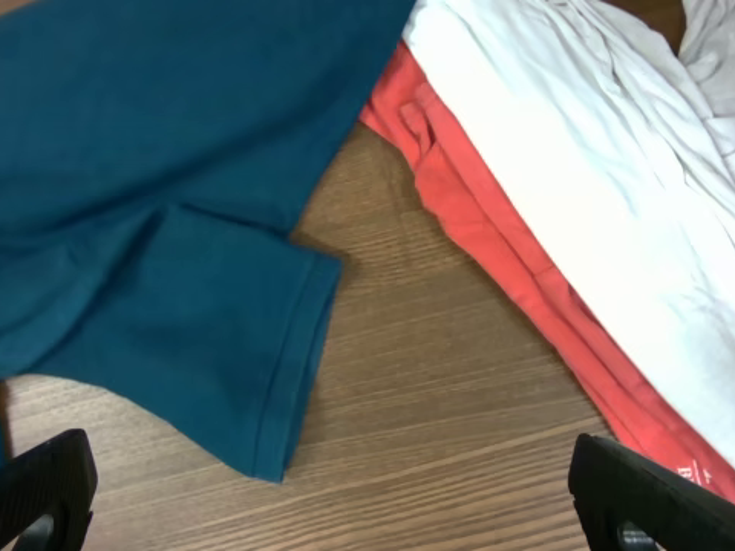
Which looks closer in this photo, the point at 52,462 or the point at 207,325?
the point at 52,462

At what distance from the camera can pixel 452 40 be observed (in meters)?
0.326

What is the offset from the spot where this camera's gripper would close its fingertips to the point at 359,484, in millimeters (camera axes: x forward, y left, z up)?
(232, 1, -103)

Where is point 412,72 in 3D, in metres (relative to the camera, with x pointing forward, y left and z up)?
(0.339, -0.030, 0.138)

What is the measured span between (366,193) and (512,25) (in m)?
0.144

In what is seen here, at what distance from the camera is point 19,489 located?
70 mm

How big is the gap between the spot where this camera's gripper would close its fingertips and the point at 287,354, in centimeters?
25.0

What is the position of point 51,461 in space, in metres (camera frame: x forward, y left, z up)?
(0.078, 0.052, -0.030)

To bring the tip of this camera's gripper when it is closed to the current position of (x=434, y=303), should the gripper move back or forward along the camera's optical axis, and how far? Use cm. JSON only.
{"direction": "forward", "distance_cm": 24.6}

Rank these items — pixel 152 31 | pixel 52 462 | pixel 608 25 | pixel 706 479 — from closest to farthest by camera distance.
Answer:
pixel 52 462 < pixel 706 479 < pixel 608 25 < pixel 152 31

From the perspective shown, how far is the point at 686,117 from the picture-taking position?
12.48 inches

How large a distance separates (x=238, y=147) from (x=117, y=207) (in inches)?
3.96

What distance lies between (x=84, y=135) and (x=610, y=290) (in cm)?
38.2

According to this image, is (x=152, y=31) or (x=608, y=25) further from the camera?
(x=152, y=31)

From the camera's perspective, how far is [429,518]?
323mm

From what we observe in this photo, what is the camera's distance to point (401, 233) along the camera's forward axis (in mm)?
348

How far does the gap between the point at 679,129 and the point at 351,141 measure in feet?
0.689

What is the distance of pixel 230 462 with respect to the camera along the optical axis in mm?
328

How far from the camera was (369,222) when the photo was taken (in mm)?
350

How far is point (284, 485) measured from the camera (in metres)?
0.329

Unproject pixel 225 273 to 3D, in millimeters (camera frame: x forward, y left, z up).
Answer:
(348, 101, 2)

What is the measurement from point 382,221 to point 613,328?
0.529 feet

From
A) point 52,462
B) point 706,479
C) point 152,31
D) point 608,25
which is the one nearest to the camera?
point 52,462

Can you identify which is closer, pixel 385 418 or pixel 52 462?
pixel 52 462

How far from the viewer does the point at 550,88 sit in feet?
1.051

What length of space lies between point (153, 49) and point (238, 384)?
25.7 cm

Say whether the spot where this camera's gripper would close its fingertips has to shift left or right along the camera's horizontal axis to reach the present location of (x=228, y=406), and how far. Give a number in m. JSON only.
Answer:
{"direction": "left", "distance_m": 0.090}
